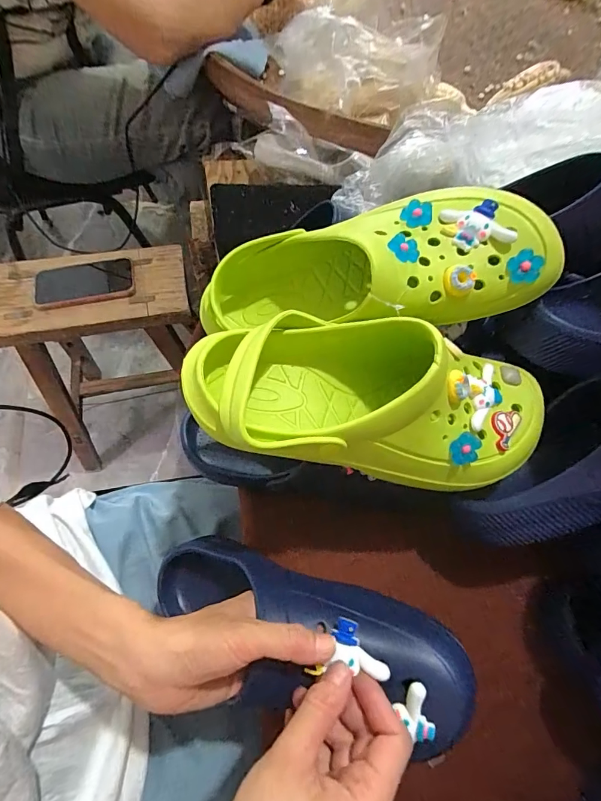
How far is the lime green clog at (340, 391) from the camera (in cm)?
30.2
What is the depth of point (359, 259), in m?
0.30
